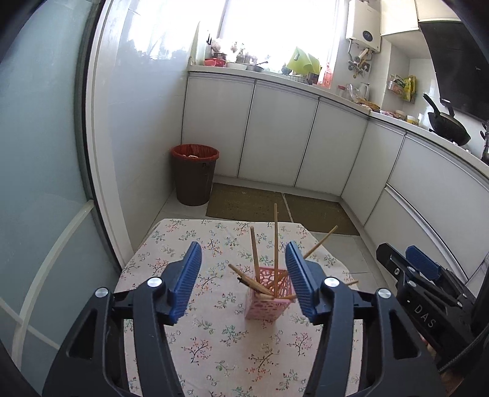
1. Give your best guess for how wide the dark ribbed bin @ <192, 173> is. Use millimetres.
about 219 mm
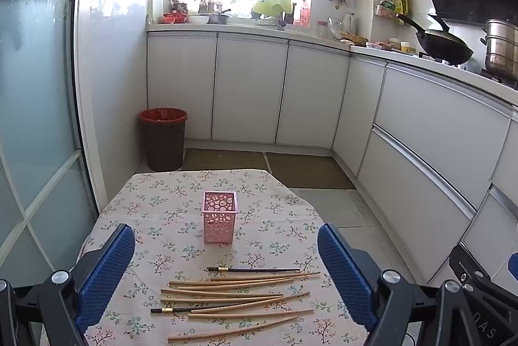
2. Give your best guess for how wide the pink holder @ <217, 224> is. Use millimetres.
about 70 mm
